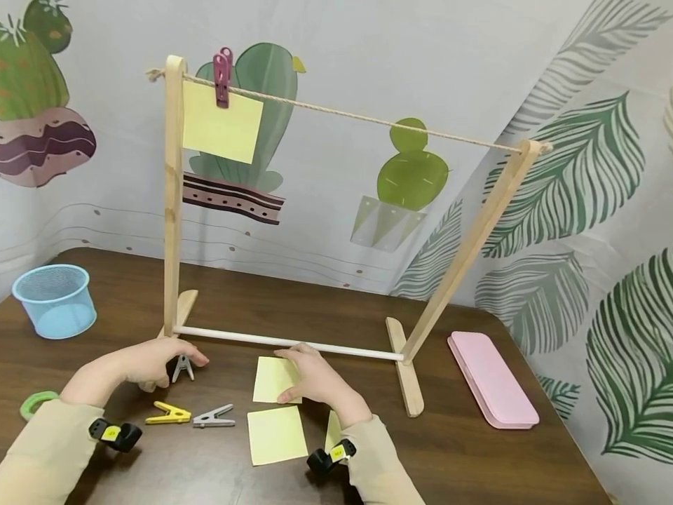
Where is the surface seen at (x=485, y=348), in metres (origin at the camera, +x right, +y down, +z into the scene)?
(0.299, 0.214, 0.675)

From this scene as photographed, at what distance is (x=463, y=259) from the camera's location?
0.457m

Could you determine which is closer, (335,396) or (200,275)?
(335,396)

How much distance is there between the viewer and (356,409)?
0.446 meters

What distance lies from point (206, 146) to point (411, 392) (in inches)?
20.65

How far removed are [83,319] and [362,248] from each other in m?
0.512

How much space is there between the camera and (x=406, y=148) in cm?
53.1

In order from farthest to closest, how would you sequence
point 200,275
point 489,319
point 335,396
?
point 489,319, point 200,275, point 335,396

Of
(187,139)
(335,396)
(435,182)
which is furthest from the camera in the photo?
(435,182)

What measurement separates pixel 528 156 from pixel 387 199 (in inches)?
10.51

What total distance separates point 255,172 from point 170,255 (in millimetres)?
224

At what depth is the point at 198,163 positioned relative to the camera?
557mm

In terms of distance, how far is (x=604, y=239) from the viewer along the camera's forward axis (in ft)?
1.996

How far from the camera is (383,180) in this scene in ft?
1.885

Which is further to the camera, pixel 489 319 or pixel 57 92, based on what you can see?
pixel 489 319

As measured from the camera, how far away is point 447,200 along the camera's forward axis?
61.4 centimetres

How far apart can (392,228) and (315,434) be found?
410mm

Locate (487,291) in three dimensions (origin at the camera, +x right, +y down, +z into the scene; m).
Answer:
(0.354, 0.102, 0.792)

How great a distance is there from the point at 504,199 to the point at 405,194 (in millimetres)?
217

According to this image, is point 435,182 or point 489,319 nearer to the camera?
point 435,182

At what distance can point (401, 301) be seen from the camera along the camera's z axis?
79.7 centimetres

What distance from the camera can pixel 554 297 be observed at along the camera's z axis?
0.699 metres

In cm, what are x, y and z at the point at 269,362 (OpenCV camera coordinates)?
(-11.1, 20.3, 54.3)
